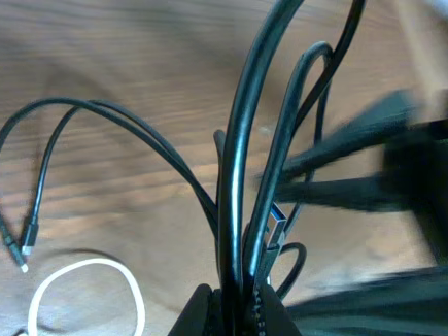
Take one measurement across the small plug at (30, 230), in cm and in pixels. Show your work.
Physical size: about 3.1 cm
Endpoints: (25, 255), (33, 216)
Apparent size = sqrt((33 - 25)^2 + (255 - 216)^2) = 40 px
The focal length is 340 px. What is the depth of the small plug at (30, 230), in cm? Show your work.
Depth = focal length * physical size / apparent size = 340 * 3.1 / 40 = 26.4 cm
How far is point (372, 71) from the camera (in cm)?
65.8
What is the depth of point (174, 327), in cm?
6.9
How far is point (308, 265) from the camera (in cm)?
45.5
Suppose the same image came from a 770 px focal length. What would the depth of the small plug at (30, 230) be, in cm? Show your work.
Depth = focal length * physical size / apparent size = 770 * 3.1 / 40 = 59.7 cm
